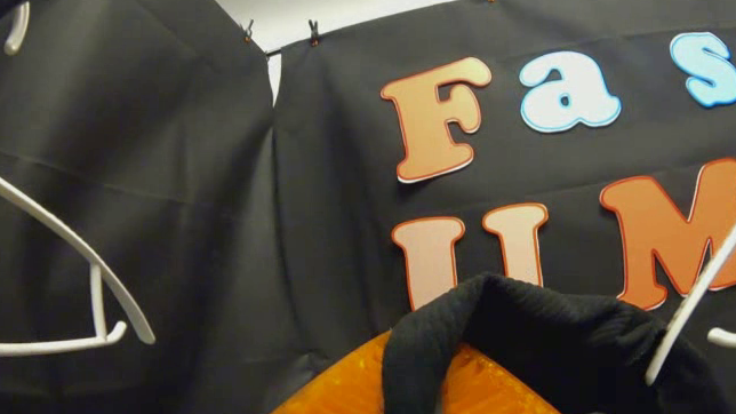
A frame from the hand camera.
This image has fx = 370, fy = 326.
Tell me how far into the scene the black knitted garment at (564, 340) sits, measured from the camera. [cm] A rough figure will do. roughly 15 cm
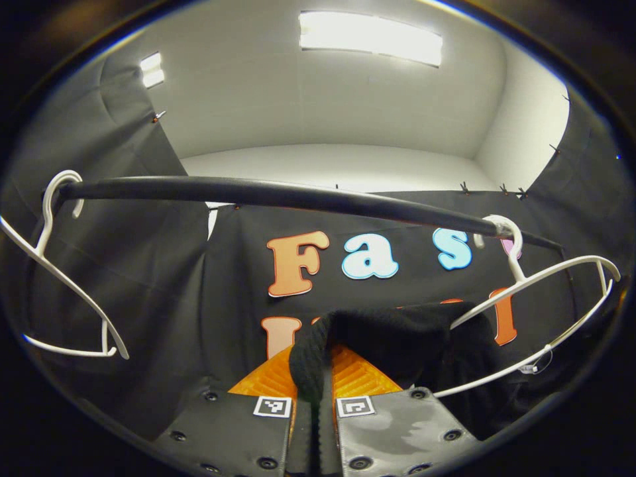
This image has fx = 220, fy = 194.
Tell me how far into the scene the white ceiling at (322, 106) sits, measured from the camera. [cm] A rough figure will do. roughly 117 cm
